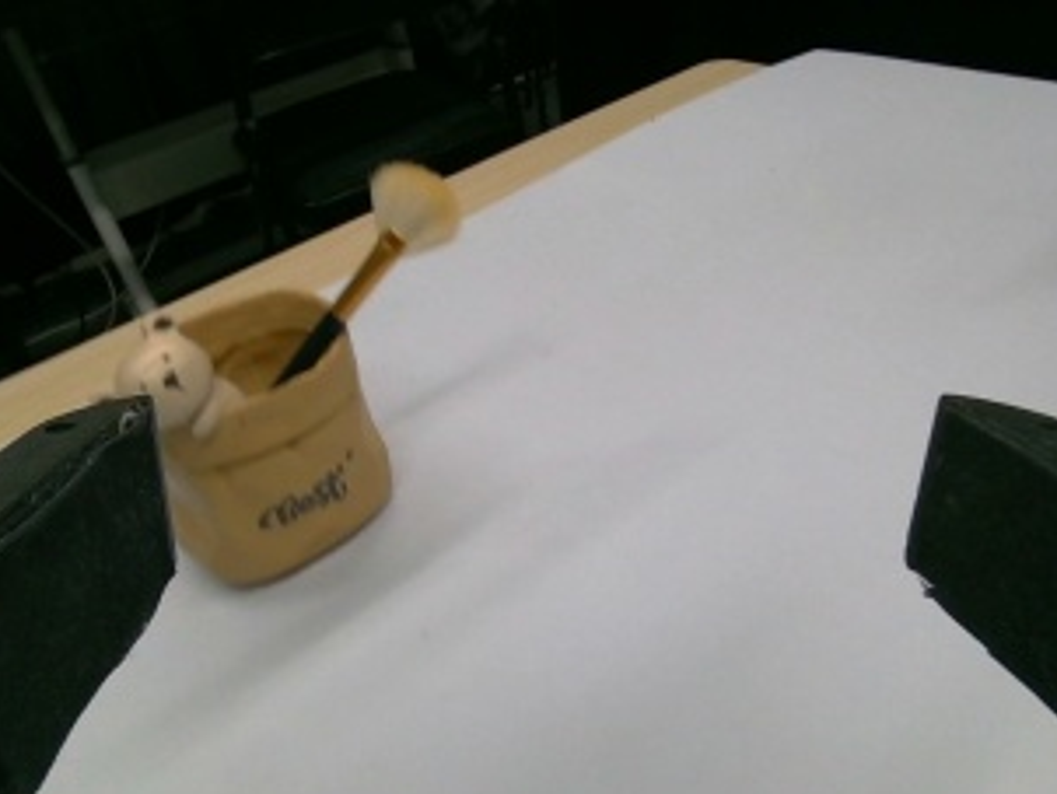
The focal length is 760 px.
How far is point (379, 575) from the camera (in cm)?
27.2
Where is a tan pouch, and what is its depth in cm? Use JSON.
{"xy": [281, 480], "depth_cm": 25.0}
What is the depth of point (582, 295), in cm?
38.9
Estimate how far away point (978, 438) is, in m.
0.080
